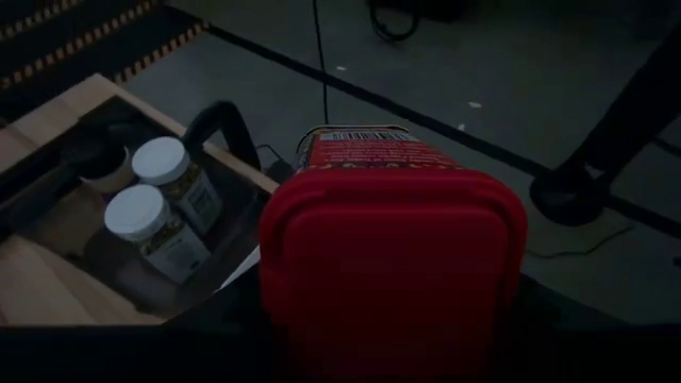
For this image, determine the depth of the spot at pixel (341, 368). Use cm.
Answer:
6.9
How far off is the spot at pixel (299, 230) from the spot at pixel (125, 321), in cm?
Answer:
36.1
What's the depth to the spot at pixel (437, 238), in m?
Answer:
0.061
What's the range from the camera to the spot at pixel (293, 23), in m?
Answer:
2.114
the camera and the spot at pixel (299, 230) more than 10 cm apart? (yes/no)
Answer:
no
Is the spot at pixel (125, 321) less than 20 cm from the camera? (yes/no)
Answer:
no
